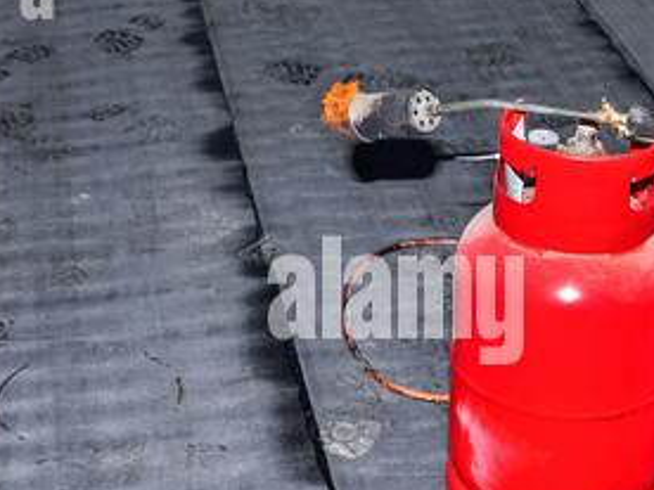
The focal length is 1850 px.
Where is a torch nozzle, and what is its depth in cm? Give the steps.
Position in the image: (380, 112)
Edge pixels: (323, 107), (439, 117)
Size in pixels = √((439 - 323)² + (117 - 107)²) = 116 px
True size ≈ 15.3 cm
Depth = focal length × true size / size in pixels = 1850 × 15.3 / 116 = 244.0 cm
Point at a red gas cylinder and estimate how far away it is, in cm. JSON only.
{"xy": [572, 358], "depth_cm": 233.0}
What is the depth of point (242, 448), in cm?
266.6
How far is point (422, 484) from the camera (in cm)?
260.7
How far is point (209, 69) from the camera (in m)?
3.614
